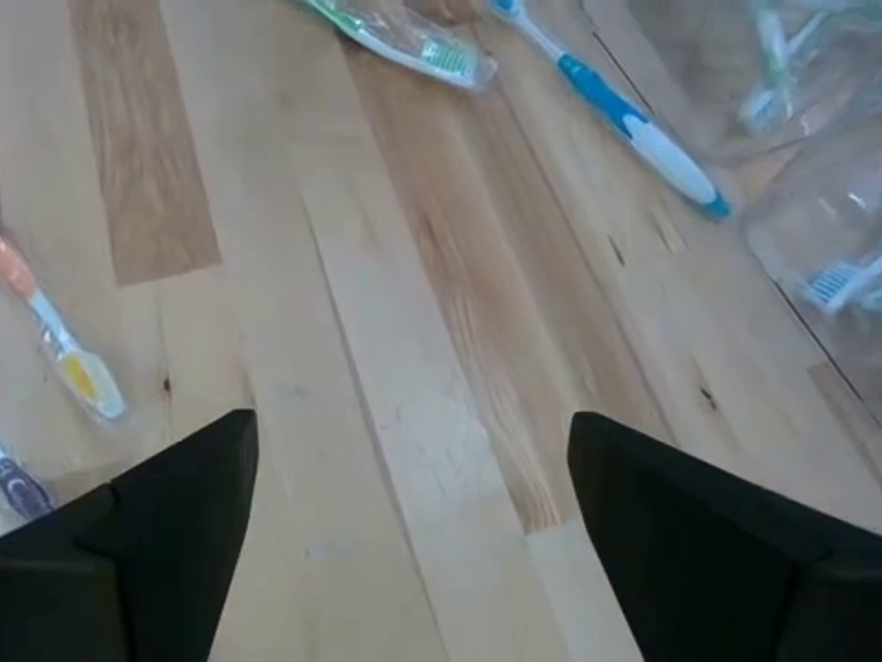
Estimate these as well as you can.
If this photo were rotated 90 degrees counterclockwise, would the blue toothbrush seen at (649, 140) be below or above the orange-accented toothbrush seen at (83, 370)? above
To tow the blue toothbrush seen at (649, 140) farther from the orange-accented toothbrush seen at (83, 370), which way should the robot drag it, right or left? right
